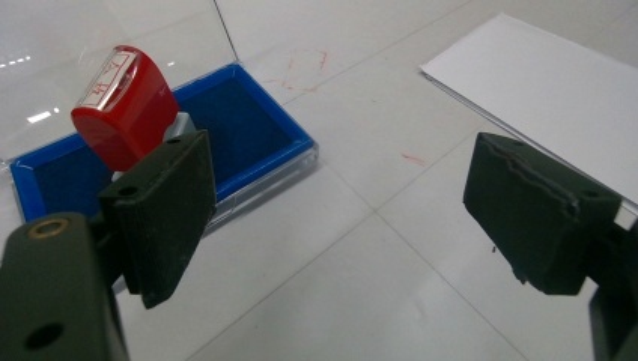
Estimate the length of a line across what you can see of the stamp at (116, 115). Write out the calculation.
Physical span ≈ 4.1 cm
Edge pixels: (89, 143), (160, 72)
Span in the image = √((160 − 89)² + (143 − 72)²) = 100 px
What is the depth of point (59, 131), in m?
0.20
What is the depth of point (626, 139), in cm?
19.1
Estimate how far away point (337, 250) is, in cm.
15.6
